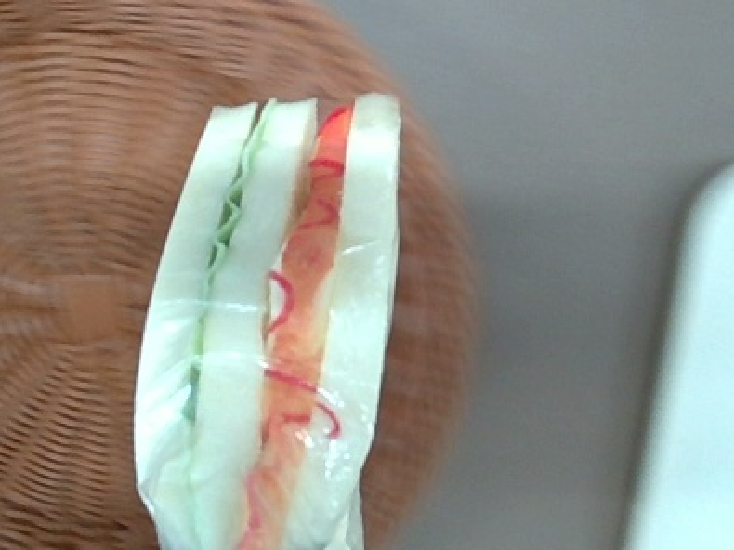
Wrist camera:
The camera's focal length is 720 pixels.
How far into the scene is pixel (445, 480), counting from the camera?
13.6 inches.
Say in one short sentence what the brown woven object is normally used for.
It is normally used for holding or carrying things such as food.
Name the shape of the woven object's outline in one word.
Round
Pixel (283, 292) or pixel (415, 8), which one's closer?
Pixel (283, 292).
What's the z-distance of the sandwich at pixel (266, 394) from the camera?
4.9 inches.
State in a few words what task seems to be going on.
Moving a wrapped sandwich over a basket
